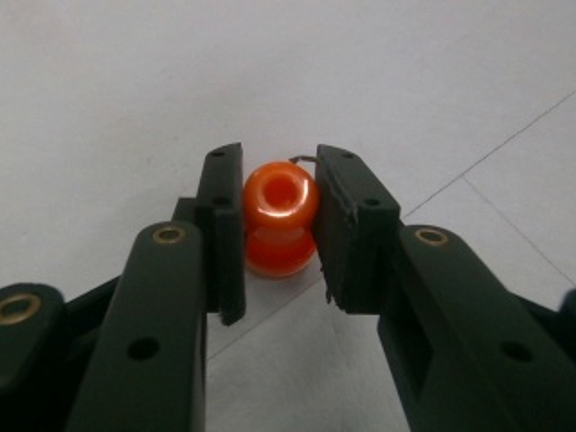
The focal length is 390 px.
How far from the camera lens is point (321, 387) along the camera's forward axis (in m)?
0.108

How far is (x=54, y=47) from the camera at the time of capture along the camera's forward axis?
0.490 ft

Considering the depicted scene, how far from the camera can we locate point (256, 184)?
103 mm

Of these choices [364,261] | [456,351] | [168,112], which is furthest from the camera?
[168,112]

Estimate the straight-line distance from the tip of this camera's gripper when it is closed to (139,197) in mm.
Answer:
49

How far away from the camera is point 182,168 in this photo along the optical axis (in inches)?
5.18

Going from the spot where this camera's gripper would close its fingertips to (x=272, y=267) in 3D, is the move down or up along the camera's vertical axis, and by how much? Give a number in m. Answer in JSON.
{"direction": "down", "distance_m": 0.019}

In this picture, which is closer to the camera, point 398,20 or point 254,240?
point 254,240

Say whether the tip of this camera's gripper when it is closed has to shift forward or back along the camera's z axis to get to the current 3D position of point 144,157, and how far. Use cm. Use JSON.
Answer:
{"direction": "forward", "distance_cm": 2.5}

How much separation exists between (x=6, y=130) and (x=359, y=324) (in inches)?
5.55

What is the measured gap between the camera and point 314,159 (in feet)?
0.409

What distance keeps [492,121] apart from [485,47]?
3.3cm

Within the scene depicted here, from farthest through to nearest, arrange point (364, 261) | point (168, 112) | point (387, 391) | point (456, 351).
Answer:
point (168, 112) → point (387, 391) → point (364, 261) → point (456, 351)

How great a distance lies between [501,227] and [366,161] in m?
0.046

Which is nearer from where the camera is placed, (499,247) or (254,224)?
(254,224)

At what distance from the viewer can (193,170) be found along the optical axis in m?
0.131

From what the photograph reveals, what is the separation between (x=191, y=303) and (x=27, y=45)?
0.153 meters

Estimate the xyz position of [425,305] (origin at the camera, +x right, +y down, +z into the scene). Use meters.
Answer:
(0.022, 0.015, 0.066)

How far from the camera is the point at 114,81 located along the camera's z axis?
0.144 metres

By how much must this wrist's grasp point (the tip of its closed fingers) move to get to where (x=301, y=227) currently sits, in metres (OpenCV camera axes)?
(0.009, 0.008, -0.003)

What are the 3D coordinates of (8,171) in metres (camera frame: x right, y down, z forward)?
(-0.099, -0.016, 0.129)

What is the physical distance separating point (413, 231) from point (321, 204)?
2.8 cm

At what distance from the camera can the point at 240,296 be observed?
0.087 metres

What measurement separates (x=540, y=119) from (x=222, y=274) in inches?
4.96

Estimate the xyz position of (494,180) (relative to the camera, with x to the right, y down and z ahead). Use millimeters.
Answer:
(67, -11, 134)

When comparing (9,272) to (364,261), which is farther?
(9,272)

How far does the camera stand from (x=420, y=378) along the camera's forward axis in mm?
73
